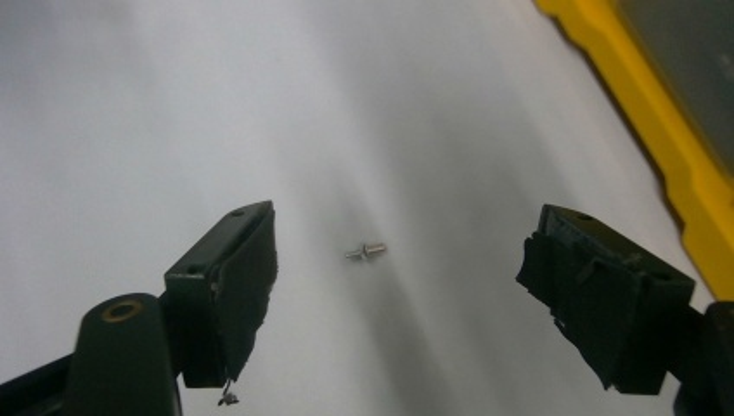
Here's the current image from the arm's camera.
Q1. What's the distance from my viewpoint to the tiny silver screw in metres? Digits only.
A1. 0.178

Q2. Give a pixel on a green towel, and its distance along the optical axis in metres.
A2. no green towel in view

